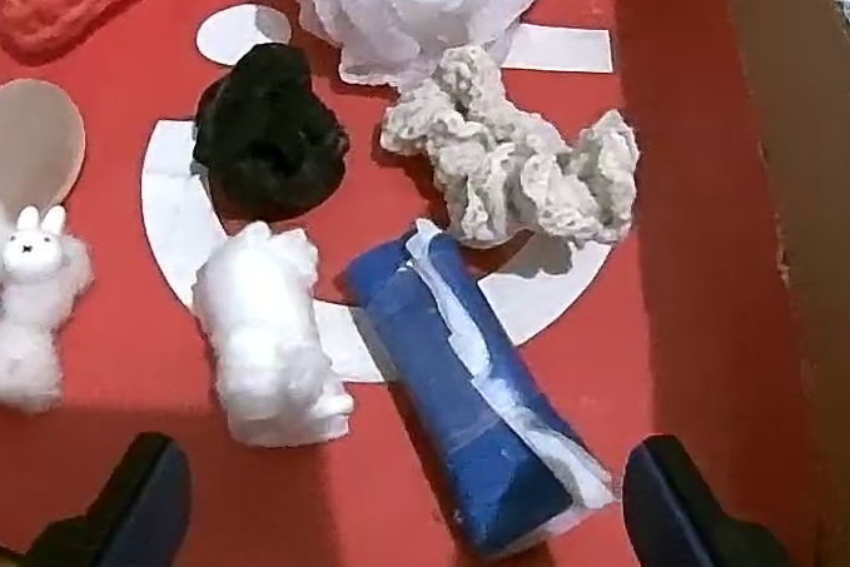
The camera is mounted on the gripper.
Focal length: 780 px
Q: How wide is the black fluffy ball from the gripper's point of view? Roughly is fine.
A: 3 cm.
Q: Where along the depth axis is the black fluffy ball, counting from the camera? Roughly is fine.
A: 19 cm.
